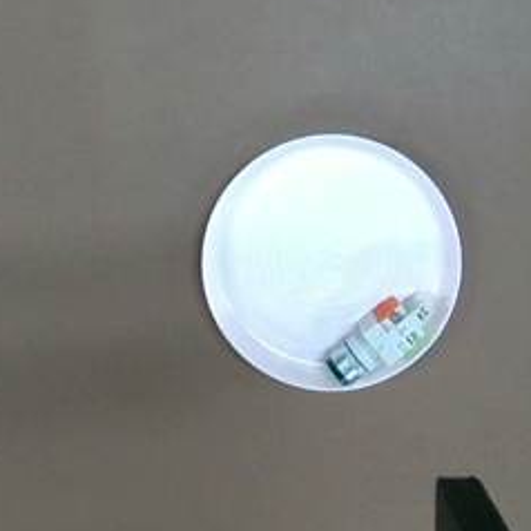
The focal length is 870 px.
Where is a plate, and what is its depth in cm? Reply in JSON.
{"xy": [331, 224], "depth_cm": 62.3}
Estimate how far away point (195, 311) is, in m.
0.637
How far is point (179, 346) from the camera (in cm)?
63.9
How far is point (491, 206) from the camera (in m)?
0.624
